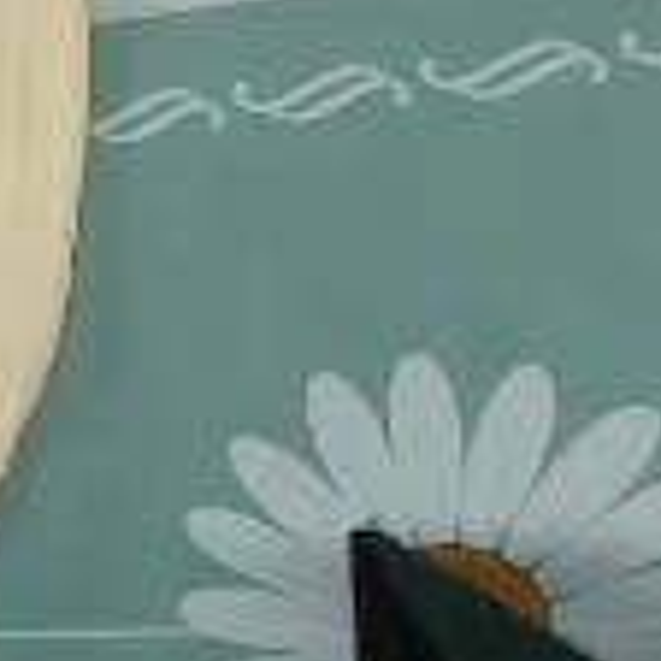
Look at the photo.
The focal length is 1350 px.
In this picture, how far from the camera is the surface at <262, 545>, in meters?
around 0.294 m
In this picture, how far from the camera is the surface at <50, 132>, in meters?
around 0.267 m
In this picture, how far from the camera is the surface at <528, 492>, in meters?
around 0.283 m
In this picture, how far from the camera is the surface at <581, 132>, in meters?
around 0.259 m
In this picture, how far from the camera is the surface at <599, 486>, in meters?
around 0.281 m
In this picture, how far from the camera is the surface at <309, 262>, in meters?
around 0.272 m
